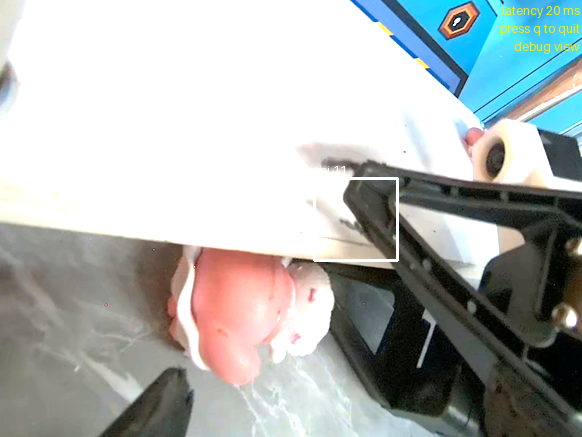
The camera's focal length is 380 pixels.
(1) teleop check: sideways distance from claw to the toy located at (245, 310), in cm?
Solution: left: 2.9 cm
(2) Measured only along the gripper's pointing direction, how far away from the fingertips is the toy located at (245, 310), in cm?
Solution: 3.2 cm
